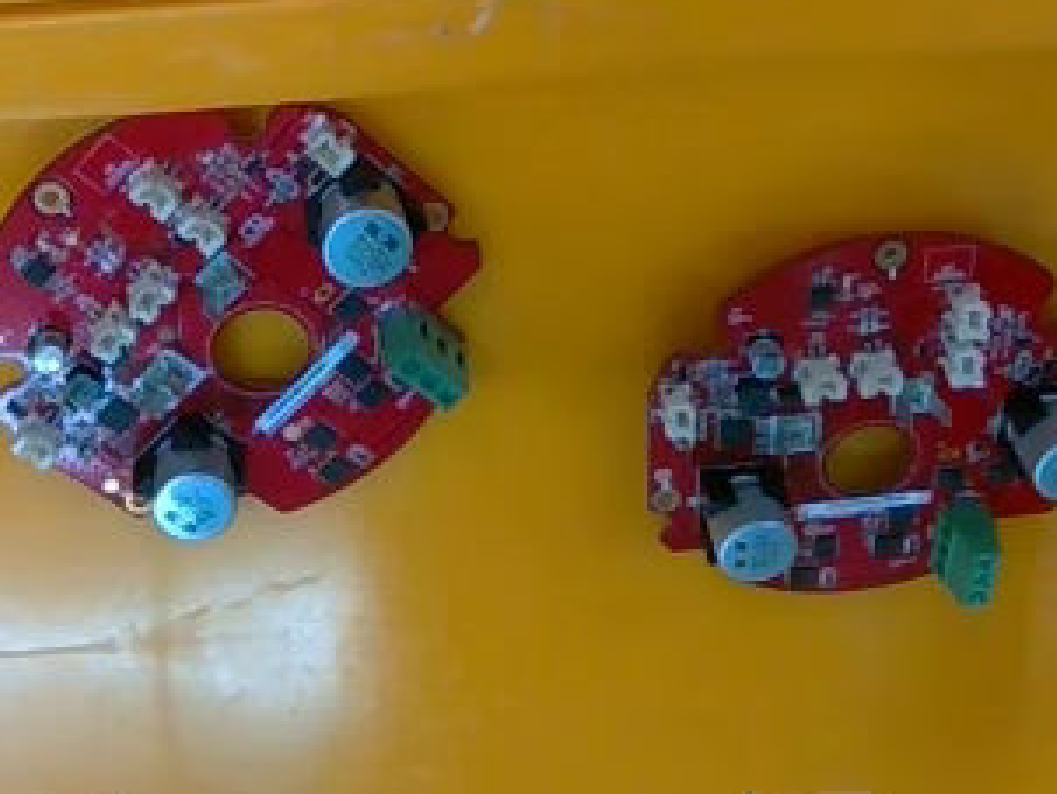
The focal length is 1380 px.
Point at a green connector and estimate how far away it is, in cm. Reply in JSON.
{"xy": [432, 358], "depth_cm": 25.9}
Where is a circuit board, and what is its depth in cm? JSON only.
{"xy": [110, 295], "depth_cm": 25.7}
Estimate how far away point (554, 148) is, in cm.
26.1
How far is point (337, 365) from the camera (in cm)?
26.9
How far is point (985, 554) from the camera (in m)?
0.28
